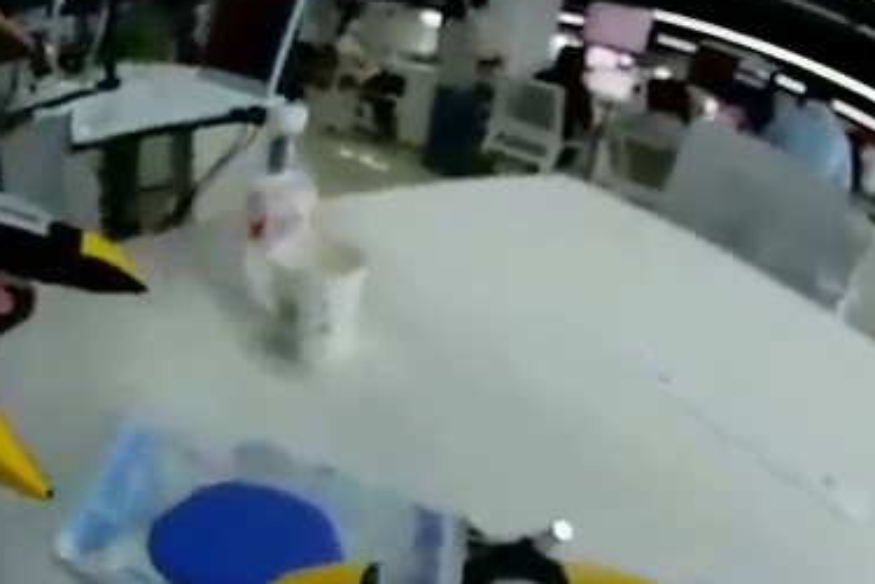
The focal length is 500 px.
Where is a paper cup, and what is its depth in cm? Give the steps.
Pixel: (318, 328)
Edge pixels: (276, 296), (360, 296)
Size in pixels = 360 - 276 = 84 px
Actual size ~ 6.1 cm
Depth = focal length * actual size / size in pixels = 500 * 6.1 / 84 = 36.3 cm
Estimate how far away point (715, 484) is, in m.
0.335
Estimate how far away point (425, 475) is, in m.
0.302
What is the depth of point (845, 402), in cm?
47.7
